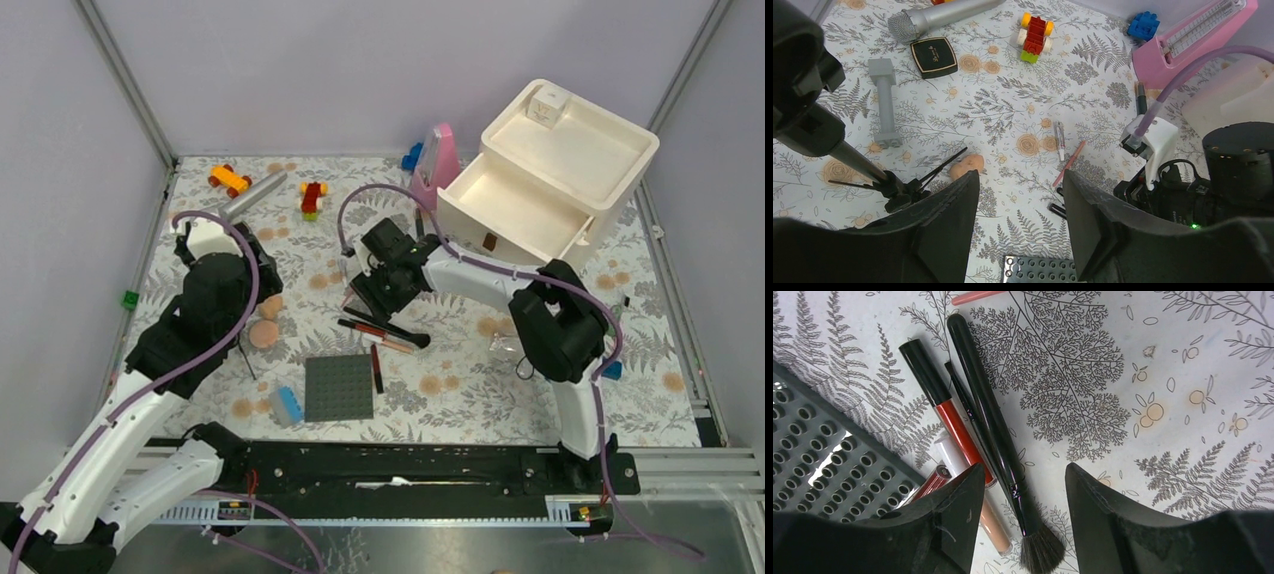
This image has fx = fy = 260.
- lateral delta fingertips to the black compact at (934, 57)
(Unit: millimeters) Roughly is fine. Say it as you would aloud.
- one hundred fifty millimetres to the left
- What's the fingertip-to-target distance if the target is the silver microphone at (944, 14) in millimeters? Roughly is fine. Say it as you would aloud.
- four hundred eleven millimetres
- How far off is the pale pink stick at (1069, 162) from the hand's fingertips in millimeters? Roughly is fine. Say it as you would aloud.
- three hundred four millimetres
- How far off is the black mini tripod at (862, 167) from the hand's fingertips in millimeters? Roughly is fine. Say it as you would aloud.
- one hundred six millimetres
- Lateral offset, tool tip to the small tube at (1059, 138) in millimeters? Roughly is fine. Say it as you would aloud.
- sixty-two millimetres to the right
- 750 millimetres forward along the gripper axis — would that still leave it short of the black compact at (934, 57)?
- no
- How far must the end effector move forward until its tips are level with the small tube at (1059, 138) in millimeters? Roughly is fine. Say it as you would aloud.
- two hundred eleven millimetres
